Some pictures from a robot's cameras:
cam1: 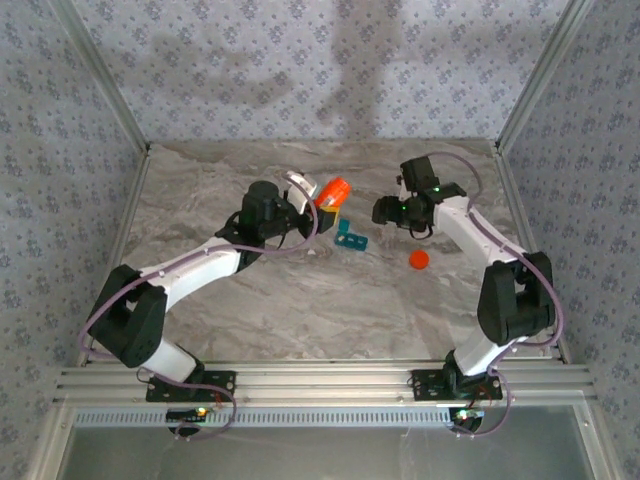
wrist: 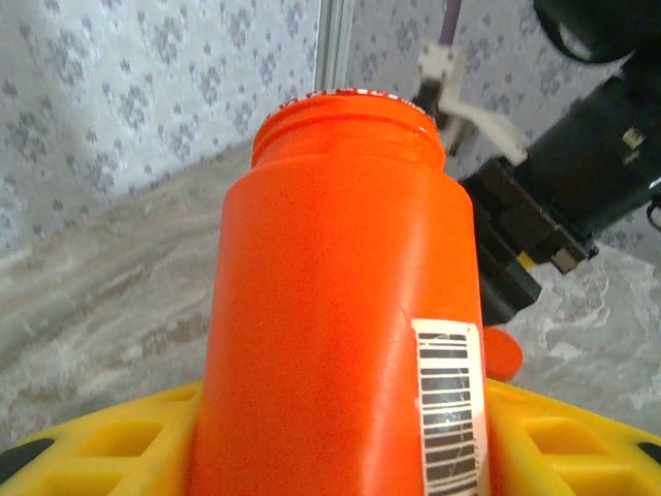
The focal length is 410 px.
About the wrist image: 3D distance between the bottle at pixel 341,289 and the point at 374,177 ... 0.7 inches
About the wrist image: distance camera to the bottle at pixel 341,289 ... 2.3 inches
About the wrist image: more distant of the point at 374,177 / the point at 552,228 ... the point at 552,228
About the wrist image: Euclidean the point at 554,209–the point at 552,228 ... 0.8 inches
